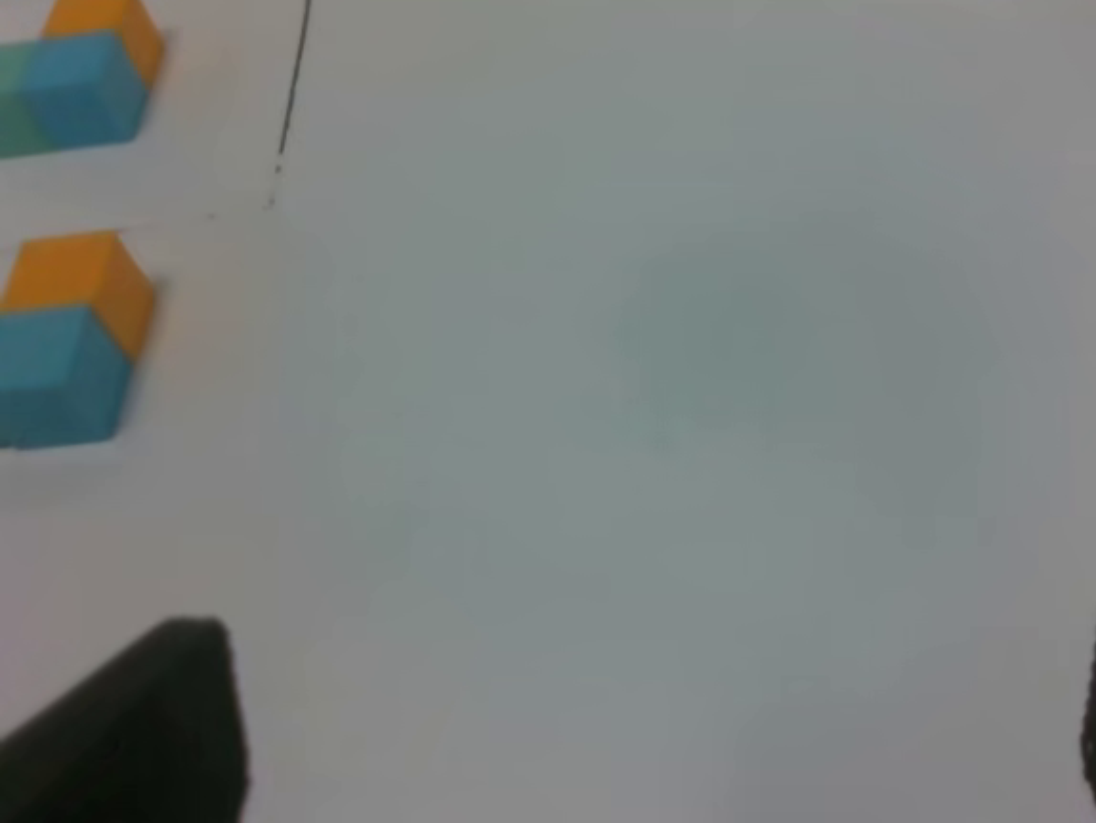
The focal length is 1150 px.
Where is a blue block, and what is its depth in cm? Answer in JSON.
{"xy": [65, 375], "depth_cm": 40.4}
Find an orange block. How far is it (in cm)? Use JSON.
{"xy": [111, 6], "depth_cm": 55.9}
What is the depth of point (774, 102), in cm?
50.0
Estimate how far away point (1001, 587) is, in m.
0.339
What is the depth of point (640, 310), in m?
0.431
